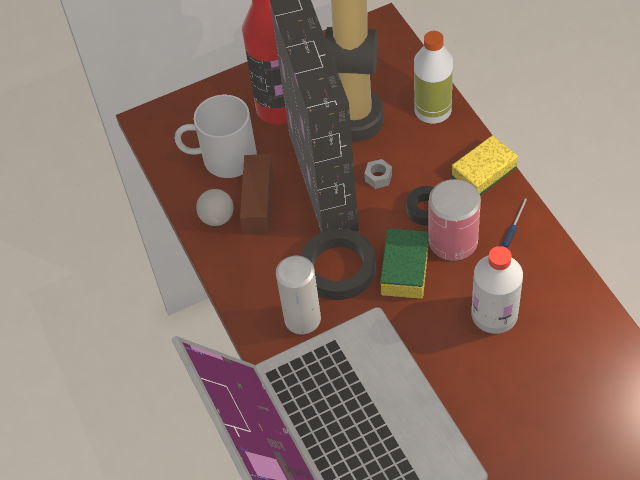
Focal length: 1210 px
1. To grasp the bottle near (496,291), what opening width is needed? (in centimetres) Return JSON.
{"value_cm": 6}
2. In terms of depth, which comes first from the camera: the mug or the box near (316,113)? Return JSON.
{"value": "box"}
3. How wide do my fingers need to spread to hold the mug? (in centimetres) Return JSON.
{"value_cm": 11}
4. Tell me if the ball would slide into a 3.1 cm opening without touching the sides. Return JSON.
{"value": false}
